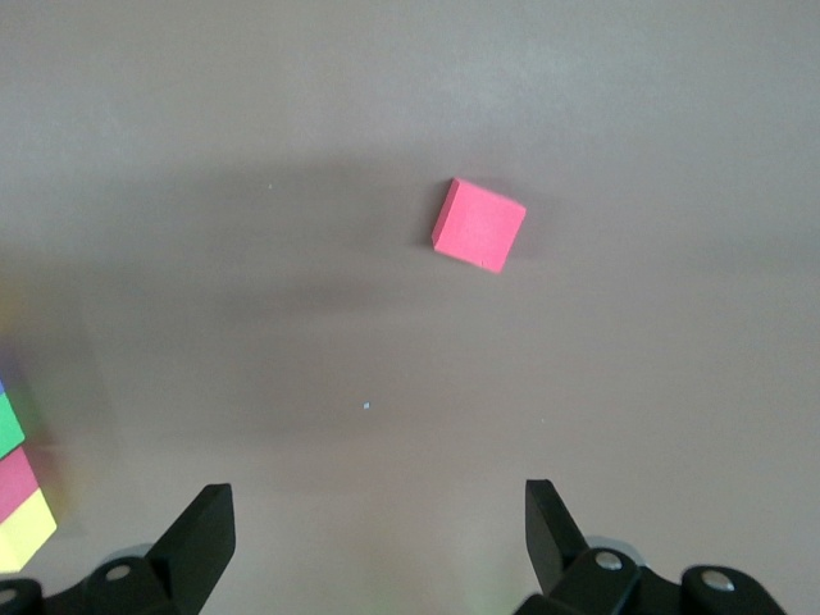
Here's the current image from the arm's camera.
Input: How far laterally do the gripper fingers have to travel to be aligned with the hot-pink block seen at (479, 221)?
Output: right 0.07 metres
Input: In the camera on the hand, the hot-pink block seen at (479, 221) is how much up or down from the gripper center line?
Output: up 0.10 metres
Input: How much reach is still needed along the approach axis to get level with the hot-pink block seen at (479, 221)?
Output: roughly 0.27 metres
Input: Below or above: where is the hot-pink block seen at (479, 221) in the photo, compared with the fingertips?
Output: above
